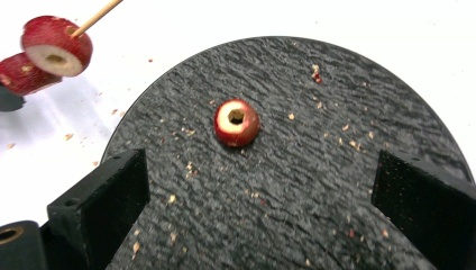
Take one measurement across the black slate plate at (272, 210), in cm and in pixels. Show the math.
Physical span ≈ 20.8 cm
Opposite edges: (104, 153), (460, 153)
Apparent span = 460 − 104 = 356 px
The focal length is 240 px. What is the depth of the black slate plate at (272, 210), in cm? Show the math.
Depth = focal length × physical span ÷ apparent span = 240 × 20.8 ÷ 356 = 14.0 cm
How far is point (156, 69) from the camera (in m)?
0.208
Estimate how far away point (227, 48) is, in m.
0.177
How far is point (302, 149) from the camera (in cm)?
15.5
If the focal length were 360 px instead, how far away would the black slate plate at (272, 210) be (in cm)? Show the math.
Depth = focal length × physical span ÷ apparent span = 360 × 20.8 ÷ 356 = 21.0 cm
